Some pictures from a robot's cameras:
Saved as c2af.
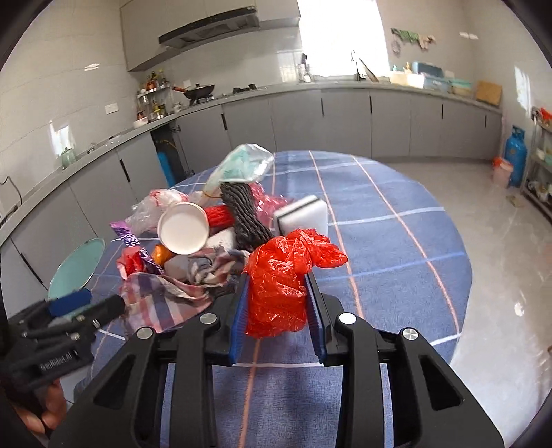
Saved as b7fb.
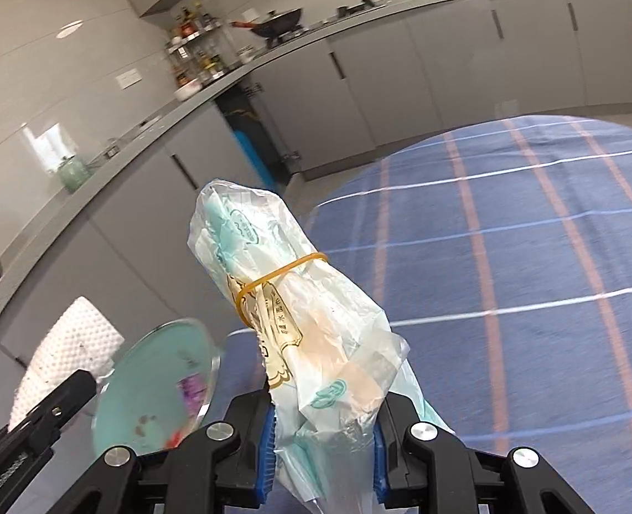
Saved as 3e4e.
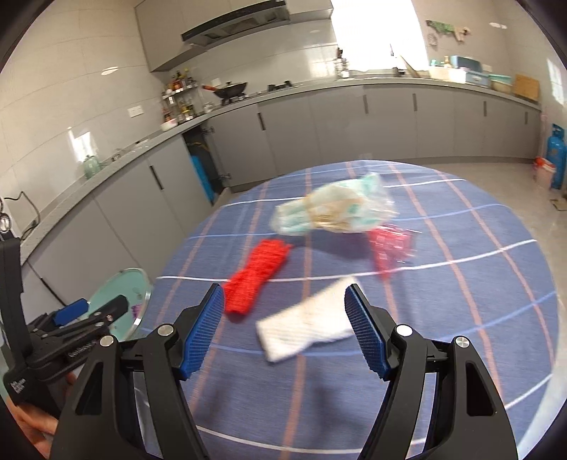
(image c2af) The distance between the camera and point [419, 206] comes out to 266 millimetres.
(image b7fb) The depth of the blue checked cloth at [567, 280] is 207 millimetres.
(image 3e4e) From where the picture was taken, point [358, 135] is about 1528 millimetres away.
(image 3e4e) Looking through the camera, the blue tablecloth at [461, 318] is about 148 millimetres away.
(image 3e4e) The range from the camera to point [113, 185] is 717 millimetres.
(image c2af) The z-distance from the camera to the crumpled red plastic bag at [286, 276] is 115 millimetres.
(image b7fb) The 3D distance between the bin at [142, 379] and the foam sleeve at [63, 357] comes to 308 millimetres.
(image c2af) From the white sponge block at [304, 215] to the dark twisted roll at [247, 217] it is 66 millimetres.
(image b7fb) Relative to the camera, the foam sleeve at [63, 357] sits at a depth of 157 millimetres.
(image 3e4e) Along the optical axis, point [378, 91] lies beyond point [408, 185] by 931 millimetres.
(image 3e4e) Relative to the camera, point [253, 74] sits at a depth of 1717 millimetres.
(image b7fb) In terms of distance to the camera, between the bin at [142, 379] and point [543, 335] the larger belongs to the bin at [142, 379].
